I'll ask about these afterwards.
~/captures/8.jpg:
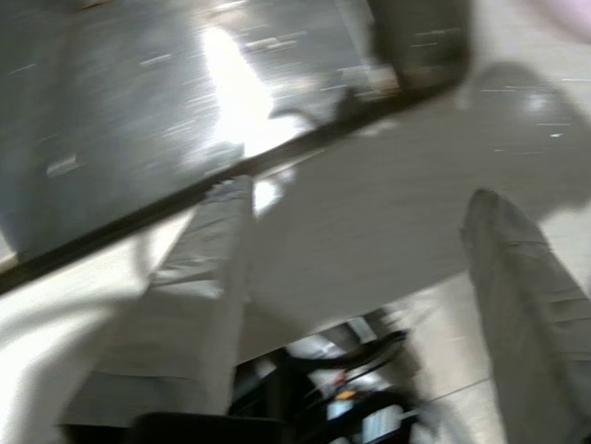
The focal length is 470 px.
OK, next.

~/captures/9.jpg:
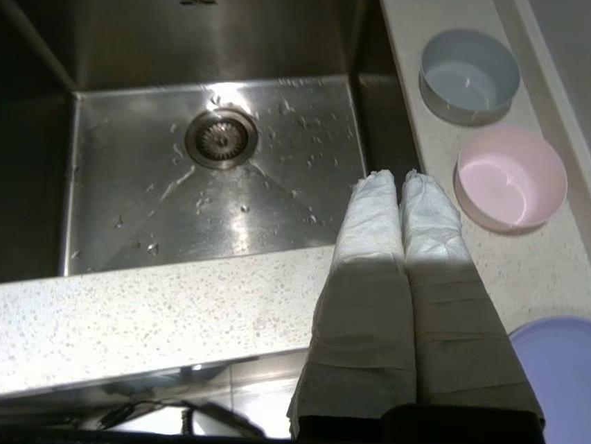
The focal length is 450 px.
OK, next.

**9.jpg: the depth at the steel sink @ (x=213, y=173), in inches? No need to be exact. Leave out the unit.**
30

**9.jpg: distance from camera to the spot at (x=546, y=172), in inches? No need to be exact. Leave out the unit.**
19

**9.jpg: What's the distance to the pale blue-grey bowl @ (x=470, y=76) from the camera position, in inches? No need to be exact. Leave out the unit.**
21

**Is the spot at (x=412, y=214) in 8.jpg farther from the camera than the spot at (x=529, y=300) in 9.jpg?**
no

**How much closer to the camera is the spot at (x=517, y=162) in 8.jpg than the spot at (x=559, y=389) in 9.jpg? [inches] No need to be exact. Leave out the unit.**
5

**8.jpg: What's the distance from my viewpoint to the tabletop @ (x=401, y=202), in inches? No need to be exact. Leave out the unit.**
11

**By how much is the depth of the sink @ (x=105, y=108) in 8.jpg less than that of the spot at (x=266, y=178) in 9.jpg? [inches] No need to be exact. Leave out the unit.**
17

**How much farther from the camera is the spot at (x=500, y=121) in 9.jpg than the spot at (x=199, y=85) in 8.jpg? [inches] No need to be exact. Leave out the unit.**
9

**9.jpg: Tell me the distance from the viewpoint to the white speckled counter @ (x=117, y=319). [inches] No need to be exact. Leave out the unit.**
17

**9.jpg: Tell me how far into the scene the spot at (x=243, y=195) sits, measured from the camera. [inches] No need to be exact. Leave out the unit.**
29

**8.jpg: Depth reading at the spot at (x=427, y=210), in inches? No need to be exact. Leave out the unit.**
11

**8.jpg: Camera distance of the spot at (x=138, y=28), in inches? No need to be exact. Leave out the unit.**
12

